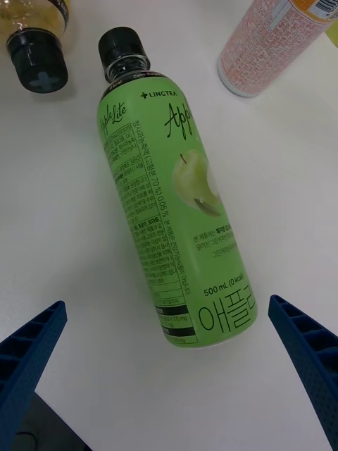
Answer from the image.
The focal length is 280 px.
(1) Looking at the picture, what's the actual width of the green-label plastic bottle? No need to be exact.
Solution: 6 centimetres
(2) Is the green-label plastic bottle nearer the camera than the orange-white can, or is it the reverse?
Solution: That's the green-label plastic bottle.
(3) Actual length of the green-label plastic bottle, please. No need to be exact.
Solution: 20 centimetres end to end.
